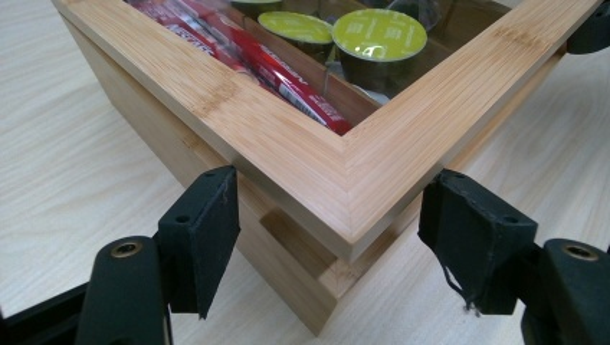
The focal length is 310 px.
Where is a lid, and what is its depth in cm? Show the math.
Position in the image: (377, 35)
Edge pixels: (333, 35), (426, 35)
Apparent size = 426 - 333 = 93 px
Physical size ~ 5.2 cm
Distance = focal length * physical size / apparent size = 310 * 5.2 / 93 = 17.3 cm
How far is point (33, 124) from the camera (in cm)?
22.9
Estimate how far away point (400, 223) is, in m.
0.10
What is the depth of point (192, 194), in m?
0.08
